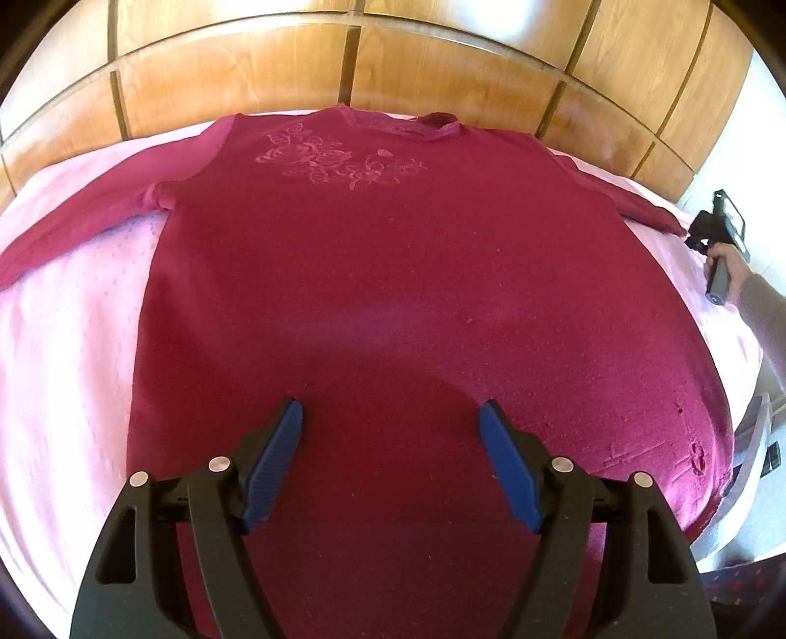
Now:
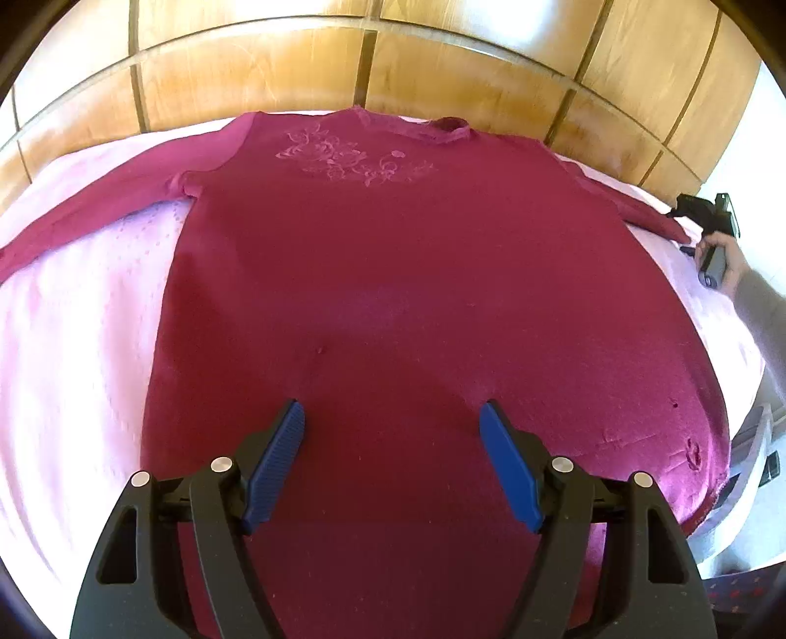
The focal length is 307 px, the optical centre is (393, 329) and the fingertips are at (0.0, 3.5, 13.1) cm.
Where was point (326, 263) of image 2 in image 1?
[308, 276]
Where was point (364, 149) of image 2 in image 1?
[348, 149]
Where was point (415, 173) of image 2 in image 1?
[403, 173]
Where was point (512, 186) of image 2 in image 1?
[505, 182]
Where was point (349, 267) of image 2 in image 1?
[333, 279]
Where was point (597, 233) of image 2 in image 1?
[594, 229]
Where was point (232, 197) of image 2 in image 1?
[208, 207]
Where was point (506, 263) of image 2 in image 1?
[503, 266]
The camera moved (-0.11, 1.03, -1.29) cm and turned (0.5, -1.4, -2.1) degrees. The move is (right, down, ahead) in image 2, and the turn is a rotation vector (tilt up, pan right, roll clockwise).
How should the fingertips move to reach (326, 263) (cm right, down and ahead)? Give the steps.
Same point in image 1: (308, 276)
Lens distortion: too large to triangulate
Estimated depth: about 16.0 cm
Right of the camera: about -3.6 cm
Down from the camera: about -3.6 cm
Offset = (right, down, depth) - fingertips = (-3.6, -3.6, 16.0) - (0.0, 3.5, 13.1) = (-3.6, -7.1, 2.9) cm
Between the fingers? no
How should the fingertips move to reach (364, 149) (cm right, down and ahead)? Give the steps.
Same point in image 1: (348, 149)
Lens distortion: too large to triangulate
Estimated depth: about 25.0 cm
Right of the camera: about -2.7 cm
Down from the camera: about -16.8 cm
Offset = (right, down, depth) - fingertips = (-2.7, -16.8, 25.0) - (0.0, 3.5, 13.1) = (-2.7, -20.3, 11.9) cm
Between the fingers? no
